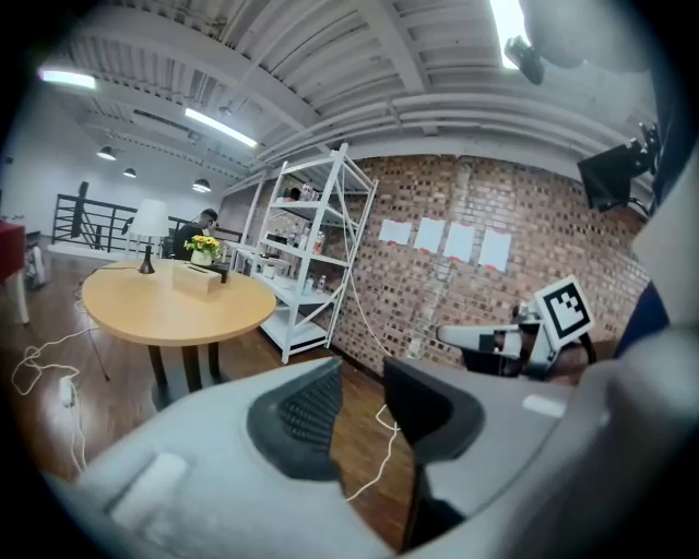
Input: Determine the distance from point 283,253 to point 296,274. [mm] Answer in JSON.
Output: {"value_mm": 492}
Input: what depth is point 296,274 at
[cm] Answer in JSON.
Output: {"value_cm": 211.4}
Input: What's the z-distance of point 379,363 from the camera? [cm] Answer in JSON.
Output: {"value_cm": 140.1}
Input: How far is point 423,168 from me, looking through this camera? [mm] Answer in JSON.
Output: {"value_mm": 1319}
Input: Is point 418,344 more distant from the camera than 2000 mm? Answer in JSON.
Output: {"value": false}
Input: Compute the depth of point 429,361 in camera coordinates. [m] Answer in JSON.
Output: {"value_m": 1.178}
